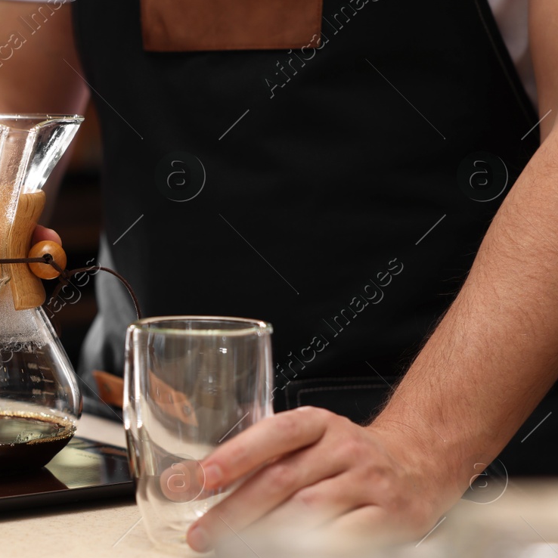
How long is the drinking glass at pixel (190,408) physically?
Roughly 126mm
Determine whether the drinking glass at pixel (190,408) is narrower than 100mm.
Yes
